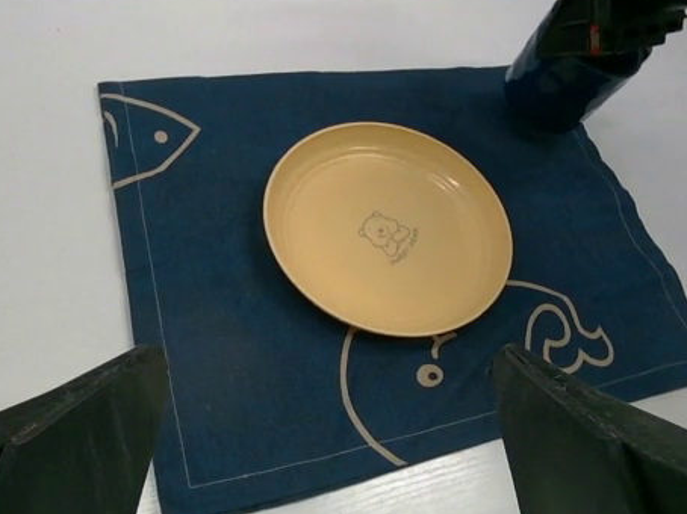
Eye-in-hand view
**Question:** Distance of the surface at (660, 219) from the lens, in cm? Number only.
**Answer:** 56.1

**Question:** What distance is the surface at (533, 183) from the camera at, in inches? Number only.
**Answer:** 21.5

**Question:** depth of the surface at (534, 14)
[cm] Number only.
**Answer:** 69.7

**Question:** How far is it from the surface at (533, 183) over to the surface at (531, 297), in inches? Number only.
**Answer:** 4.8

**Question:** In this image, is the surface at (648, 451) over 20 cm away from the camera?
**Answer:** no

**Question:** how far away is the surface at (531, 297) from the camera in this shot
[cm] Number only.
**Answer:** 47.9

